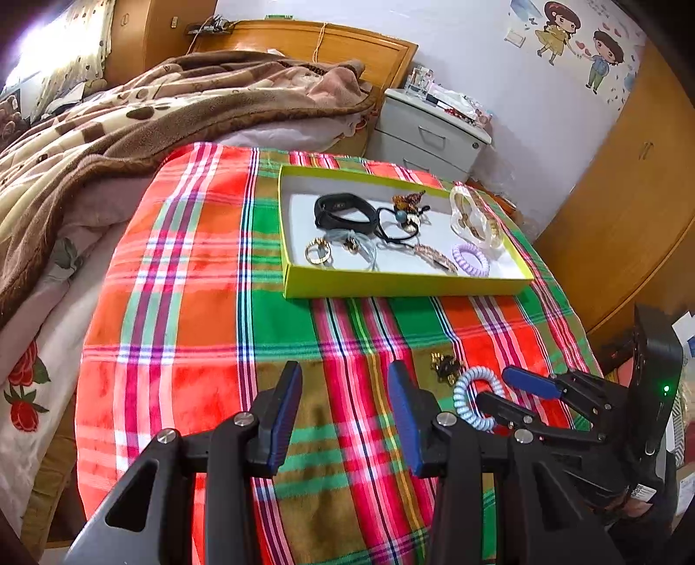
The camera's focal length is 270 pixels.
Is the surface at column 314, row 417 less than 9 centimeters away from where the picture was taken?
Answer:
No.
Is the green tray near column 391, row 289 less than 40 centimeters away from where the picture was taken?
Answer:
Yes.
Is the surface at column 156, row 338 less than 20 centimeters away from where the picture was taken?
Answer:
Yes.
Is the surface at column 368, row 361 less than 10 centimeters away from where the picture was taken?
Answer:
No.
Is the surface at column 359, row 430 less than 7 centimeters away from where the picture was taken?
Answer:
No.
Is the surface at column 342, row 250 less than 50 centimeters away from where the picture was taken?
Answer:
Yes.
